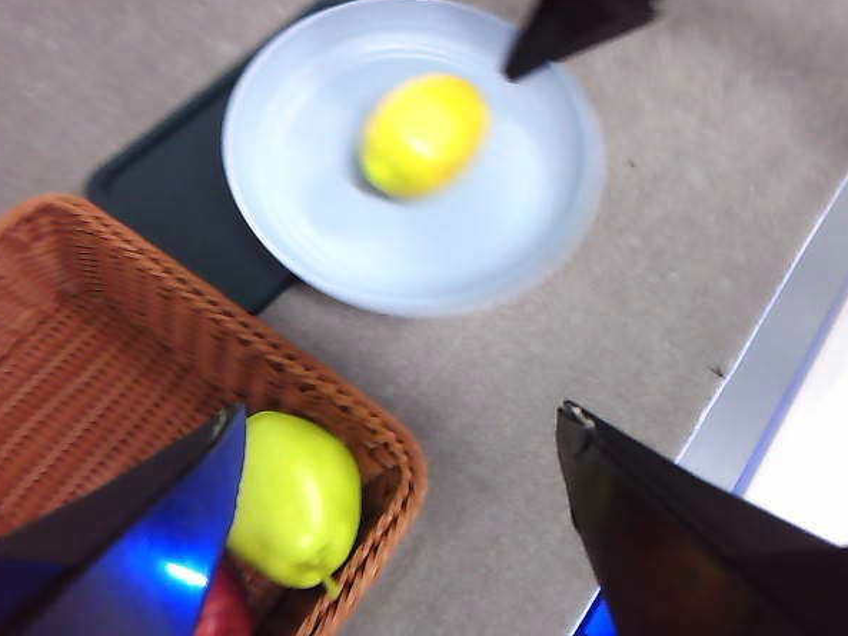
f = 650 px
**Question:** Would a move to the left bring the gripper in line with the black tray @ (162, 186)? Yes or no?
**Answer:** Yes

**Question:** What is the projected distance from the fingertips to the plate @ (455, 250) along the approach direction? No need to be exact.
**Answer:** Moving straight along its axis, the tool tip reaches the level of the plate after 12 inches.

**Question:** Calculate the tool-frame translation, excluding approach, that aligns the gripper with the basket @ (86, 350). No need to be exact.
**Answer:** In gripper coordinates, pointing the fingers straight at the basket @ (86, 350) calls for a shift of 8 inches left and 4 inches down.

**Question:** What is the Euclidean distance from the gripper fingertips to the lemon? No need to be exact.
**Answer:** The gap from the gripper tips to the lemon is around 11 inches.

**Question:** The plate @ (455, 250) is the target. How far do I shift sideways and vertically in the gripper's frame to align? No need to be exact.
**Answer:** The in-plane displacement from the gripper axis to the plate @ (455, 250) amounts to 1 inch right and 2 inches down.

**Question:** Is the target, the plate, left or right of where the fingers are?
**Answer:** Relative to the end effector, the plate falls on the right.

